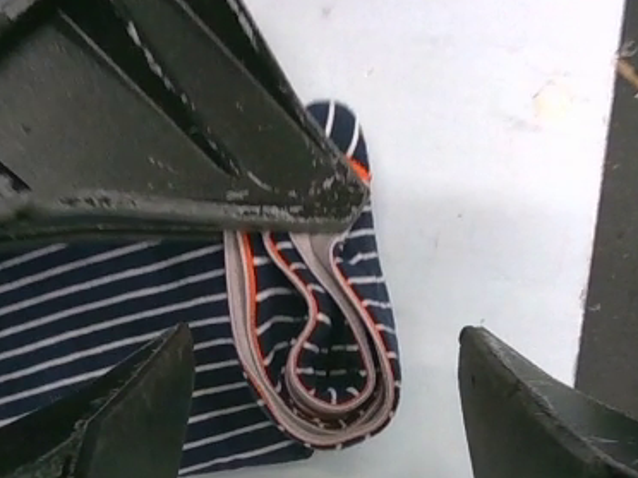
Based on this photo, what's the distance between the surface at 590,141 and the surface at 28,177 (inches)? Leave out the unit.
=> 5.6
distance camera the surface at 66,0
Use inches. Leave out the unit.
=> 4.7
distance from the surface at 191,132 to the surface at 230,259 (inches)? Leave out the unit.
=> 1.4
